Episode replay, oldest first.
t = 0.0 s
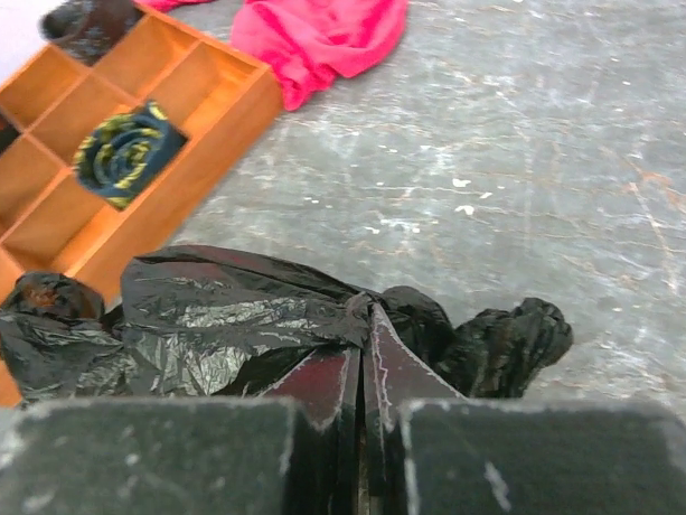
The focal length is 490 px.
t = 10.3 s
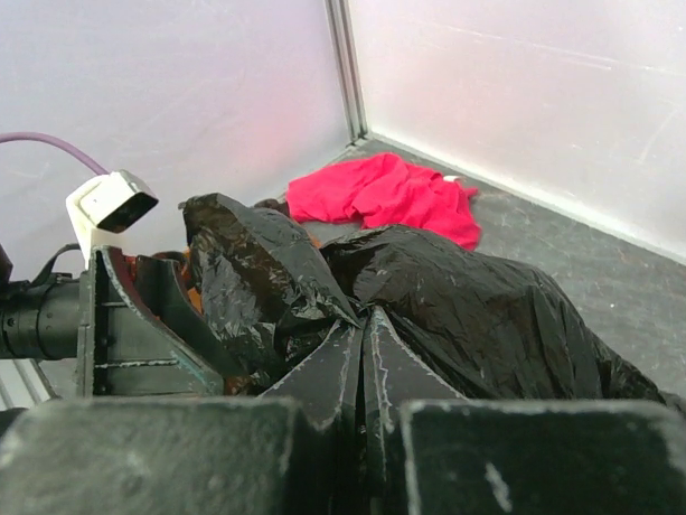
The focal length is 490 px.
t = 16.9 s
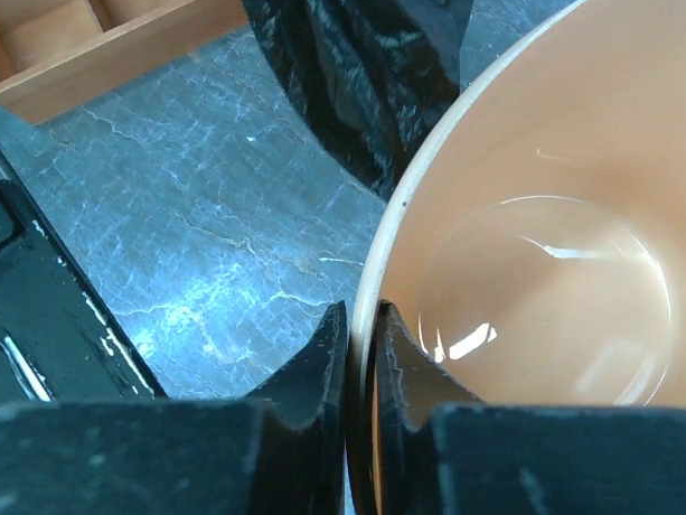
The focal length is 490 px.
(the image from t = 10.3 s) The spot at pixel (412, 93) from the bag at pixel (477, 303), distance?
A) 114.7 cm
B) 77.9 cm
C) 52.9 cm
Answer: B
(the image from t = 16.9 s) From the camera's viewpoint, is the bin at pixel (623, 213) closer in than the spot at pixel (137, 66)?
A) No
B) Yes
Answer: B
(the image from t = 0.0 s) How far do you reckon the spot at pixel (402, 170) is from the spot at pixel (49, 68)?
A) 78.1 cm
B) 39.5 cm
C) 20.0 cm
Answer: B
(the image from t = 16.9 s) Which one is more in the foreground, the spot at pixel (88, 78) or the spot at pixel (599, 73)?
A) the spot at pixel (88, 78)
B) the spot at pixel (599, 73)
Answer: B
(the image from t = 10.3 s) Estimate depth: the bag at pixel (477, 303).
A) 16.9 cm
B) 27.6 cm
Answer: A
